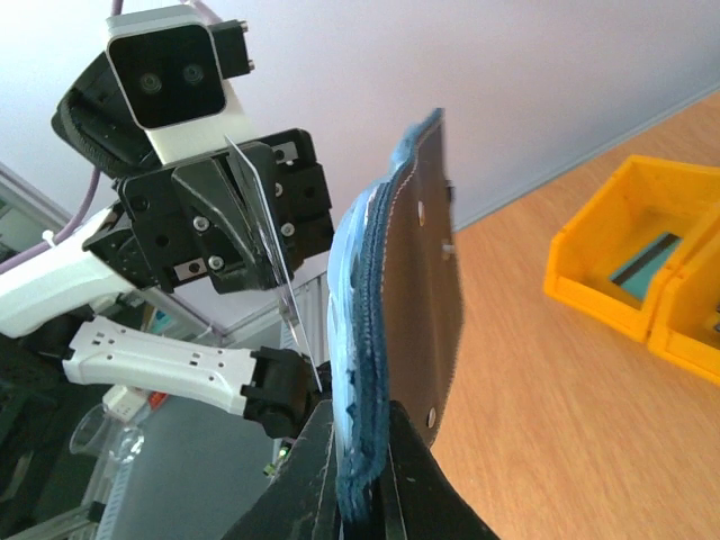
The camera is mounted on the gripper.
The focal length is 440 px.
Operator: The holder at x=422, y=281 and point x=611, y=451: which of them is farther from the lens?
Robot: point x=611, y=451
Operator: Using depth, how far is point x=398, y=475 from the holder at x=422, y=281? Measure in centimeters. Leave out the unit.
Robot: 6.8
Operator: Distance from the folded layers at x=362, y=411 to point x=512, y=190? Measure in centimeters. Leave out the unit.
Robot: 73.0
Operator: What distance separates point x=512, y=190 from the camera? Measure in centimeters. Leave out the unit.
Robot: 73.7
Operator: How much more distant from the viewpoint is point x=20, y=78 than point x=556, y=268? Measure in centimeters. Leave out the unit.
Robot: 8.2
